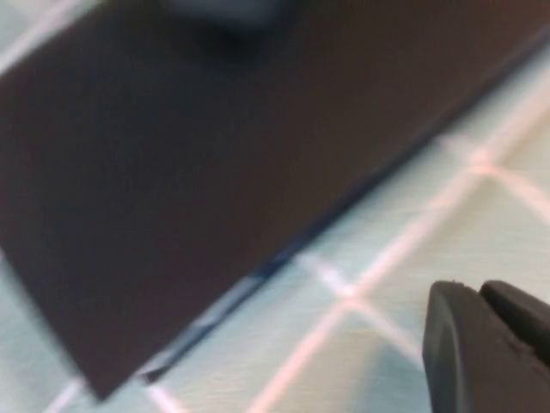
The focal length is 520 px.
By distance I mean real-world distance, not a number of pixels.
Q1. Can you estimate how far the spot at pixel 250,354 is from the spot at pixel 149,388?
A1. Approximately 2.8 centimetres

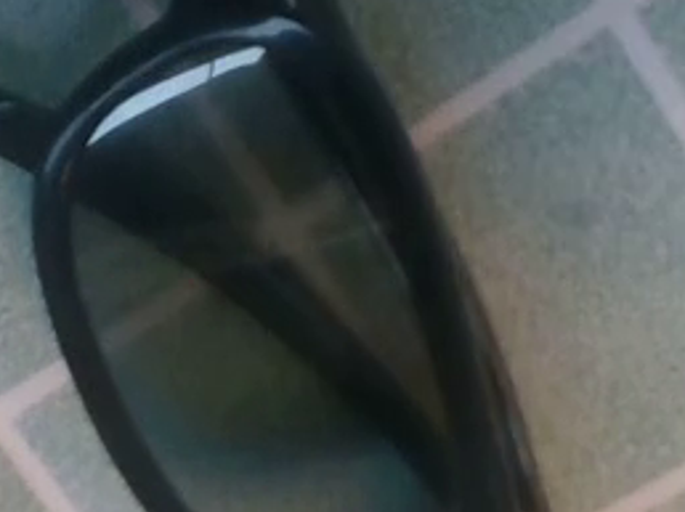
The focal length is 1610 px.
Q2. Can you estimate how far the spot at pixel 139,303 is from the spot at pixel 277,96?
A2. Approximately 2.8 centimetres

